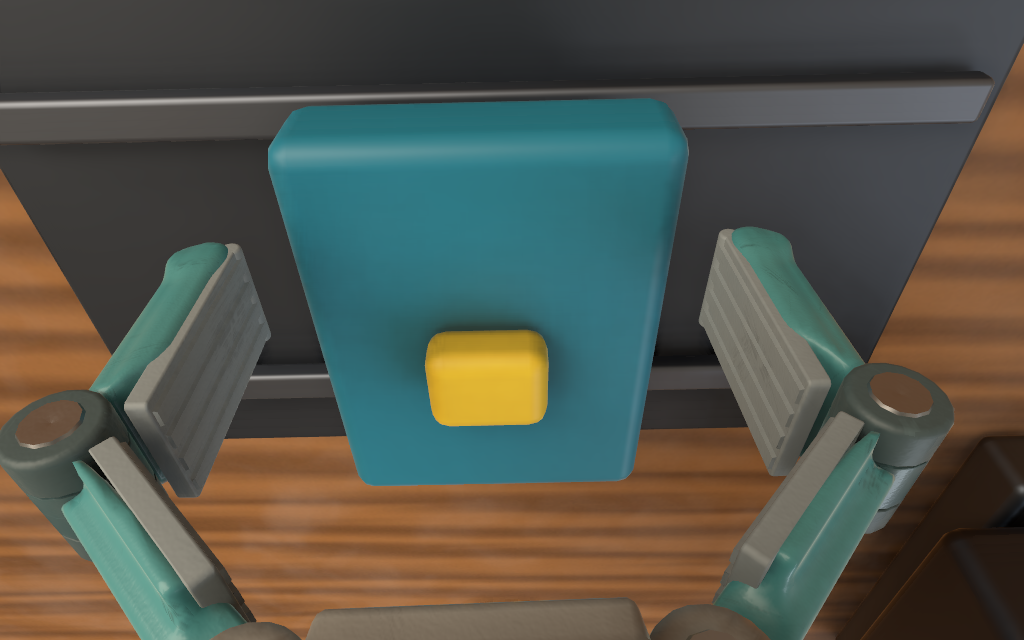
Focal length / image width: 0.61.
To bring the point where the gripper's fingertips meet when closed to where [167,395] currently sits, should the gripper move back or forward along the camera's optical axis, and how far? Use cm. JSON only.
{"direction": "back", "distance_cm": 3.8}

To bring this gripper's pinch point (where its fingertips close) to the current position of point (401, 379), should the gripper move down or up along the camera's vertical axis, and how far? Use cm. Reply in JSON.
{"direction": "down", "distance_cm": 2.4}

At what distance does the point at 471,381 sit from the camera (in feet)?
0.491

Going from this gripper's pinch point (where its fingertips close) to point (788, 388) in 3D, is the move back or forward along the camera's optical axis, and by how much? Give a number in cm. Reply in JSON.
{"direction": "back", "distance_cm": 3.5}

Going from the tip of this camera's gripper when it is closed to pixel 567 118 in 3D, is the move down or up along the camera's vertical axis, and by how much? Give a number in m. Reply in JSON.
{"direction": "up", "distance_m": 0.035}

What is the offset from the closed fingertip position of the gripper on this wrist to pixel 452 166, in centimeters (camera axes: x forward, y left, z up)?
(-0.6, 0.6, 2.3)

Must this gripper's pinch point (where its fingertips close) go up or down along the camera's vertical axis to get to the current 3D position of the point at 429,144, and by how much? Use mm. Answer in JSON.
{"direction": "up", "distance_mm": 28}

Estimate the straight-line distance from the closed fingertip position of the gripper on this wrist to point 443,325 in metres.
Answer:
0.027

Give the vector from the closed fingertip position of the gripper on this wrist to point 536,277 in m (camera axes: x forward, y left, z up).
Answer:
(0.013, -0.012, 0.002)

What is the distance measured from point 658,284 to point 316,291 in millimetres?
82

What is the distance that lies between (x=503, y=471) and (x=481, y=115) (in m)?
0.110

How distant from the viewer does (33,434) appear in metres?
0.088

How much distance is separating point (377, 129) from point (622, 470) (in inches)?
4.98

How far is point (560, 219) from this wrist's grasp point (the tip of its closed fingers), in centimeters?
2.2

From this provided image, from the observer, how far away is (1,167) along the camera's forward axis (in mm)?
180

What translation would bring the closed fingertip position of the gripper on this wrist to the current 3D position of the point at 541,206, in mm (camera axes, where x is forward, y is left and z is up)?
(0, -12, 16)

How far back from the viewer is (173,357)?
10.2cm

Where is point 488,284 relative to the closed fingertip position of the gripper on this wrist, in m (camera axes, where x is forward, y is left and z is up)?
(0.014, 0.000, 0.000)

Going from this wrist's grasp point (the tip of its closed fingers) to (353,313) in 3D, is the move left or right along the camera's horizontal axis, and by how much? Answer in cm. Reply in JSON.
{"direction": "left", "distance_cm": 3.3}

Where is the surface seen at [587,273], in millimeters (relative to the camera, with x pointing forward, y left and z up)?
(148, -18, 11)
